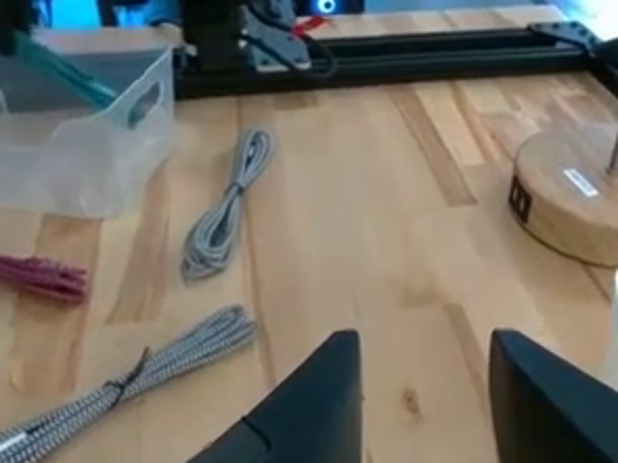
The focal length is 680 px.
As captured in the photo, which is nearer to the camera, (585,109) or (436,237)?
(436,237)

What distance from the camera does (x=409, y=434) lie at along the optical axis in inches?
13.12

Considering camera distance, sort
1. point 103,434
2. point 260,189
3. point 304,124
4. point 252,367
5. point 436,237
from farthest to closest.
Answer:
point 304,124 → point 260,189 → point 436,237 → point 252,367 → point 103,434

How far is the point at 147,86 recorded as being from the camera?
488 millimetres

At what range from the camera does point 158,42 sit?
721 mm

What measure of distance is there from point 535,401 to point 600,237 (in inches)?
14.52

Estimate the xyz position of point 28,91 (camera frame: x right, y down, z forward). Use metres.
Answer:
(-0.233, -0.117, 0.598)

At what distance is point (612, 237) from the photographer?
411mm

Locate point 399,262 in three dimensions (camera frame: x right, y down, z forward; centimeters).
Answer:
(5.9, 2.0, 43.9)

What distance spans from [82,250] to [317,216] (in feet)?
0.51

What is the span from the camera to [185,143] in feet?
1.86

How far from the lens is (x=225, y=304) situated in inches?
16.29

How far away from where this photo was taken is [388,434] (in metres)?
0.33

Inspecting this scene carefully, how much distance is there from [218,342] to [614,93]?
45.8cm

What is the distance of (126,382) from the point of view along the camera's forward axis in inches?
13.82

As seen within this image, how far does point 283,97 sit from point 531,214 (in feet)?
0.89

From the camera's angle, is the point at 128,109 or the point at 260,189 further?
the point at 260,189
